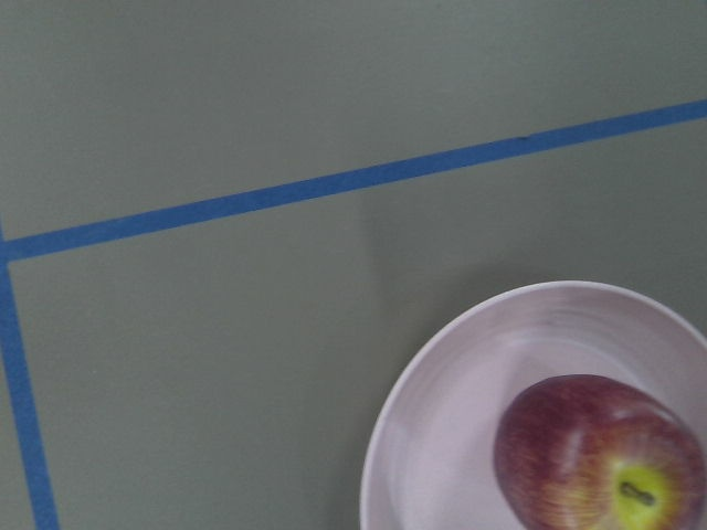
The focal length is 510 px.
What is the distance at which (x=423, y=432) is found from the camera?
252 mm

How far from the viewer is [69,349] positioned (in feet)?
0.800

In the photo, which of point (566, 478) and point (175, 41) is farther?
point (175, 41)

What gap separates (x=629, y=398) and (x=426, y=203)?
0.129 meters

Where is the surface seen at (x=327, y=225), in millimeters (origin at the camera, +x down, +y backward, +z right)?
(-21, -262, -13)

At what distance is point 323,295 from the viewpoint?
0.259 metres

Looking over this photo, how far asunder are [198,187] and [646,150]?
243 millimetres

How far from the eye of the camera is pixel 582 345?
26.5 cm

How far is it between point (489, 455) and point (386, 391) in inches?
2.40

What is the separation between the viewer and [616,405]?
0.677ft

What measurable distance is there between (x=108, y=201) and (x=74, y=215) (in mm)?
17

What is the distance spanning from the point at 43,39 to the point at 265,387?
20.3 cm

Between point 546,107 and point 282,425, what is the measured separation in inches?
8.59

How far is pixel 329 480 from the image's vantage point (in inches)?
10.04

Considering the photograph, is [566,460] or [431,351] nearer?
[566,460]

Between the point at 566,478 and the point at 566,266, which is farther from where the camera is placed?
the point at 566,266

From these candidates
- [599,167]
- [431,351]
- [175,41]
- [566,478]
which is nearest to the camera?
[566,478]

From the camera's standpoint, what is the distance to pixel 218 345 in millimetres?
252

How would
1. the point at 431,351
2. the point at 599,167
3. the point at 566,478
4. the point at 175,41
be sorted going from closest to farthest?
the point at 566,478
the point at 431,351
the point at 175,41
the point at 599,167

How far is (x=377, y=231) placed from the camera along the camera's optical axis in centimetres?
26.4

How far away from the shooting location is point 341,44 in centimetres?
26.8

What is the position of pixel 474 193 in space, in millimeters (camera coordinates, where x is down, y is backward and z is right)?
(-39, -272, 64)

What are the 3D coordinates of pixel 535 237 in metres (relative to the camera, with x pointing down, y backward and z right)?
(-0.016, -0.274, 0.097)
